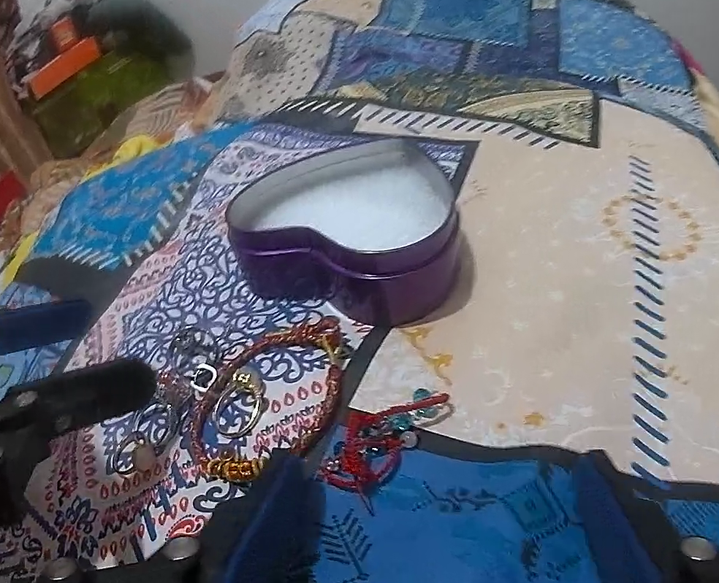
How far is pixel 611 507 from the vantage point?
2.95 inches

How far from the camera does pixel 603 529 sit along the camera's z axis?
76 mm

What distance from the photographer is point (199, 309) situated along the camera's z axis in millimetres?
198

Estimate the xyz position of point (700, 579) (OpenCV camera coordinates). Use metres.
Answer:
(0.054, 0.046, 0.046)

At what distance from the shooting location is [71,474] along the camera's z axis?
141 mm

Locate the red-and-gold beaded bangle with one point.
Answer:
(267, 402)

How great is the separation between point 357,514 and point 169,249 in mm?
211

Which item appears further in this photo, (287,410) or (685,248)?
(685,248)

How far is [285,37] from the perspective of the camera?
638 millimetres

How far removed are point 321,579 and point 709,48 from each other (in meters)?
1.71

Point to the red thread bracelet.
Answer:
(369, 446)

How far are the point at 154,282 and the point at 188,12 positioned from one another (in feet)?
5.81

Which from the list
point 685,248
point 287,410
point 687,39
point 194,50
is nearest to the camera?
point 287,410

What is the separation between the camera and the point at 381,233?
179 mm

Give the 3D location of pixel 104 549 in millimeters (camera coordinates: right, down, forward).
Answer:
(-93, 83, 119)

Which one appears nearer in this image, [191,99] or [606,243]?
[606,243]

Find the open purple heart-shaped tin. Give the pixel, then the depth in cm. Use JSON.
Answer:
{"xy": [351, 241], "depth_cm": 17.5}

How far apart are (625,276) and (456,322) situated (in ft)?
0.27

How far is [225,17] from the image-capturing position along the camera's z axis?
146.8 centimetres

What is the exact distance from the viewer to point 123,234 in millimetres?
279
